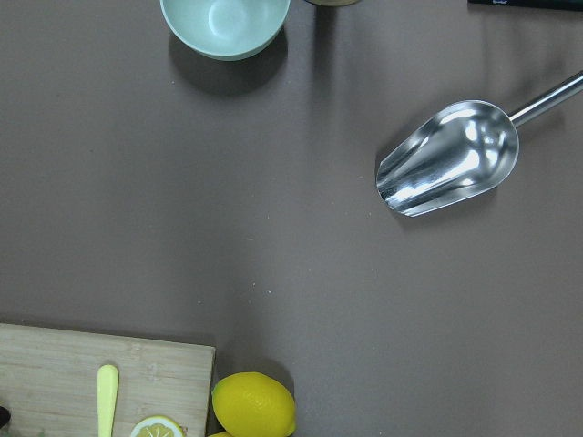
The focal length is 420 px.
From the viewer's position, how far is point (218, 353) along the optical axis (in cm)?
46.8

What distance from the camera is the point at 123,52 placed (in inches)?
18.98

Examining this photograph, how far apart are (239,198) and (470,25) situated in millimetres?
333

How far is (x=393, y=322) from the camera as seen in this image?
18.50 inches

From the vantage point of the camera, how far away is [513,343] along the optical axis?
469 millimetres

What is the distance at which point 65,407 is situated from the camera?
452mm

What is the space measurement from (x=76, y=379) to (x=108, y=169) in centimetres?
23.1

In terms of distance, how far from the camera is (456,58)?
48.3 centimetres

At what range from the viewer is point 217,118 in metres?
0.479

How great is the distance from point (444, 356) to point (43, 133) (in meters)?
0.518

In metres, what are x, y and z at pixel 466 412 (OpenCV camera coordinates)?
(0.193, 0.217, 0.466)

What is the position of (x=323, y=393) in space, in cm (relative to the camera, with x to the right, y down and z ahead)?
(3.5, 19.6, 46.7)

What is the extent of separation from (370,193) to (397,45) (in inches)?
6.82

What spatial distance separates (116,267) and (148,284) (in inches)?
1.64

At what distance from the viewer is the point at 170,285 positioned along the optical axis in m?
0.471

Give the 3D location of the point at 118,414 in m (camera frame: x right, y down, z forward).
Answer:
(-0.186, 0.212, 0.450)

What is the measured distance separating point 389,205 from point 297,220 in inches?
4.10

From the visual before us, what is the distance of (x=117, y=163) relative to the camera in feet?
1.565
